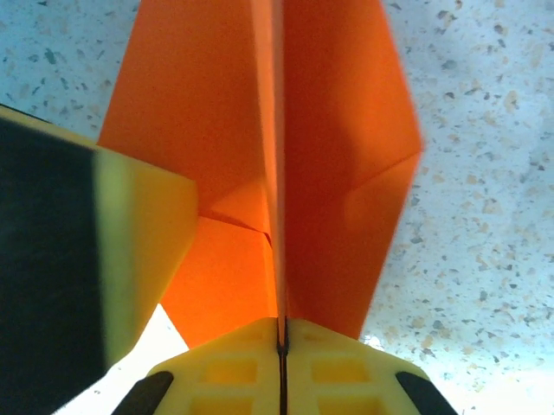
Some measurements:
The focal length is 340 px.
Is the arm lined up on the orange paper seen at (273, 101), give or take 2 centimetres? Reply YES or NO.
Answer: NO
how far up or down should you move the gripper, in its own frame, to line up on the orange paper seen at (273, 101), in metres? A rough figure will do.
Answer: 0.06 metres up
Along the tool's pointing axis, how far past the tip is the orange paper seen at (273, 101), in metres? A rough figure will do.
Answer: 0.03 metres
